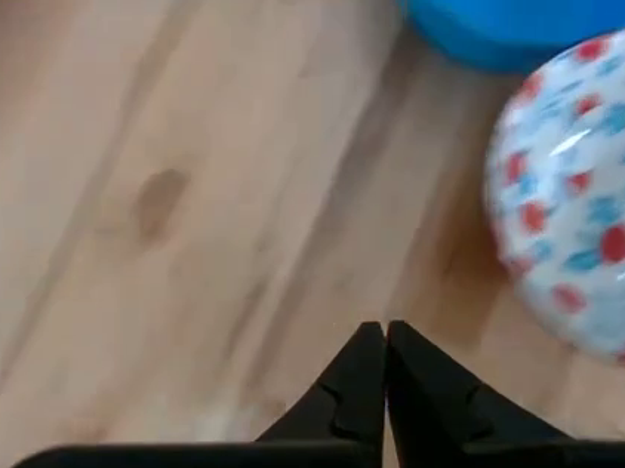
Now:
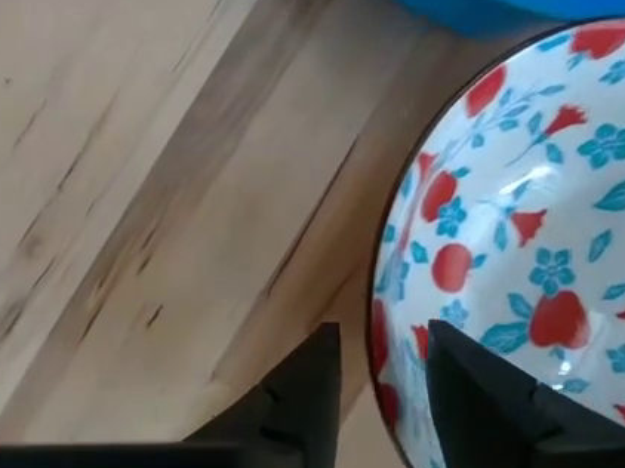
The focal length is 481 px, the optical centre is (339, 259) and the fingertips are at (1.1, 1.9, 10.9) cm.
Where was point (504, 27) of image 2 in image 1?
[525, 62]
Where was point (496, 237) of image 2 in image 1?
[563, 192]
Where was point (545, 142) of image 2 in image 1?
[579, 122]
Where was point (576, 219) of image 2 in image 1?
[615, 171]
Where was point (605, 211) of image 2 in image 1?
out of view
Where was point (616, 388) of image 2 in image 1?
out of view
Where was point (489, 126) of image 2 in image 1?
[539, 115]
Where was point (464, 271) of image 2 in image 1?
[545, 219]
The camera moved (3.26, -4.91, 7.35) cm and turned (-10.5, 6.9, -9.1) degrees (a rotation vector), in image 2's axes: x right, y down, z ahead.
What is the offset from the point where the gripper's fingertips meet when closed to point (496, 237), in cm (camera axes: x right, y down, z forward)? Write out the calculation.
In image 1: (563, 192)
Lens distortion: small
Without the rotation = (563, 192) rotated by (10.5, -6.9, 9.1) degrees = (517, 137)
Disparity in y = 137 - 237 = -100 px
Pixels from centre = 137 - 259 = -122 px
Depth = (focal length × move down - pixels from centre × move ahead) / disparity = (481 × (-4.91) - (-122) × 7.35) / (-100) = (-2361.71 - (-896.7)) / (-100) = -1465.01 / (-100) = 14.7 cm
Right of the camera = (x - centre x) × depth / focal length = (496 - 339) × 14.7 / 481 = 4.8 cm
Down from the camera = (y - centre y) × depth / focal length = (237 - 259) × 14.7 / 481 = -0.7 cm
From the fingertips = (right, down, depth) - fingertips = (4.8, -0.7, 14.7) - (1.1, 1.9, 10.9) = (3.7, -2.6, 3.8) cm
Between the fingers? no
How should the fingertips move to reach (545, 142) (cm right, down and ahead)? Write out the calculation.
In image 1: (579, 122)
Lens distortion: small
Without the rotation = (579, 122) rotated by (10.5, -6.9, 9.1) degrees = (548, 68)
Disparity in y = 68 - 142 = -74 px
Pixels from centre = 68 - 259 = -191 px
Depth = (focal length × move down - pixels from centre × move ahead) / disparity = (481 × (-4.91) - (-191) × 7.35) / (-74) = (-2361.71 - (-1403.85)) / (-74) = -957.86 / (-74) = 12.9 cm
Right of the camera = (x - centre x) × depth / focal length = (545 - 339) × 12.9 / 481 = 5.5 cm
Down from the camera = (y - centre y) × depth / focal length = (142 - 259) × 12.9 / 481 = -3.1 cm
From the fingertips = (right, down, depth) - fingertips = (5.5, -3.1, 12.9) - (1.1, 1.9, 10.9) = (4.4, -5.0, 2.0) cm
Between the fingers? no
